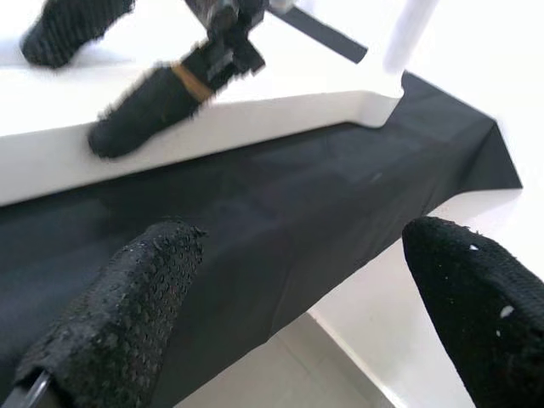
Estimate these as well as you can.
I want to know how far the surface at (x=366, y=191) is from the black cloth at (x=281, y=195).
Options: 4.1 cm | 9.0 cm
9.0 cm
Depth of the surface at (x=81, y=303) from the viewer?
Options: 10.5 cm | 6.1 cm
6.1 cm
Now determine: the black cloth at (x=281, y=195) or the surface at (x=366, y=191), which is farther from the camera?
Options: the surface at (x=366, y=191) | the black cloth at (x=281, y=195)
the surface at (x=366, y=191)
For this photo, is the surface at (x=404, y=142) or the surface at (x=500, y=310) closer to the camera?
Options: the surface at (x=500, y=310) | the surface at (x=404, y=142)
the surface at (x=500, y=310)
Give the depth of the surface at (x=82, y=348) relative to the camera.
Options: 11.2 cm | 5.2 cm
5.2 cm
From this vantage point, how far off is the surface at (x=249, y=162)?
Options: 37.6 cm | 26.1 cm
26.1 cm
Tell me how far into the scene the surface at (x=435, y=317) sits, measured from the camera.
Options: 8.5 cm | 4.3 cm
8.5 cm
